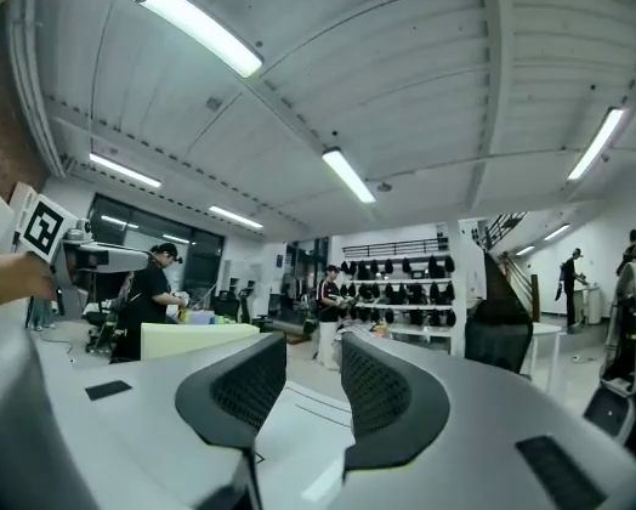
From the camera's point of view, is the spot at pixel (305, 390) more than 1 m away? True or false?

False.

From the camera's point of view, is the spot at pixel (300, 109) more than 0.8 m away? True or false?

True.

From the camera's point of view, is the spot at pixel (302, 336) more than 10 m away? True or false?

False.

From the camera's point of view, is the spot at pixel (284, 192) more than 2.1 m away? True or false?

True.

